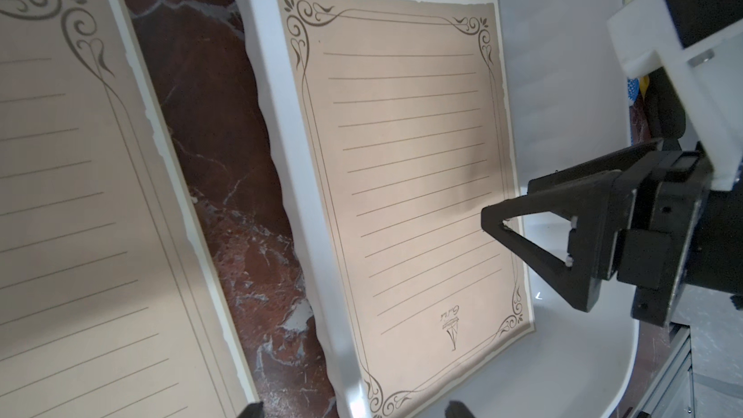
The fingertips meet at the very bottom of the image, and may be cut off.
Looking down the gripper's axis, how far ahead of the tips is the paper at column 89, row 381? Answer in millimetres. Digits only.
26
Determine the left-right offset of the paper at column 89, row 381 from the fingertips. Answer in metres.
left by 0.111
